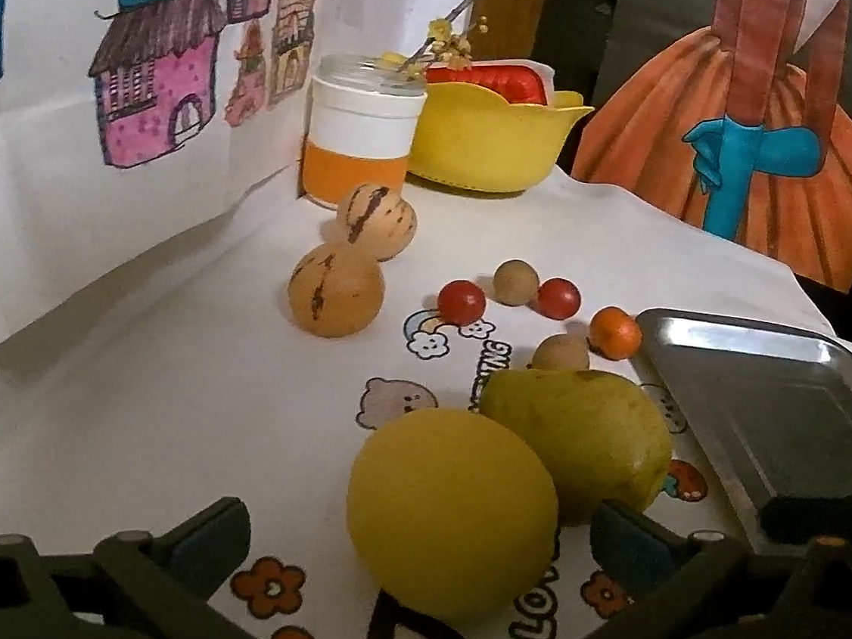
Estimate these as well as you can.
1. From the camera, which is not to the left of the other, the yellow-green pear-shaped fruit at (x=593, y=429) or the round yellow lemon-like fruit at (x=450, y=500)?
the yellow-green pear-shaped fruit
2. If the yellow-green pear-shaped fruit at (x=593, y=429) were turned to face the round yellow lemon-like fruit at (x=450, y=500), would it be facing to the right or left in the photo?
left
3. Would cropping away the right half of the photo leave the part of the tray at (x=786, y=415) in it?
no
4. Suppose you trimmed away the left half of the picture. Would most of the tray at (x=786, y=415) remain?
yes
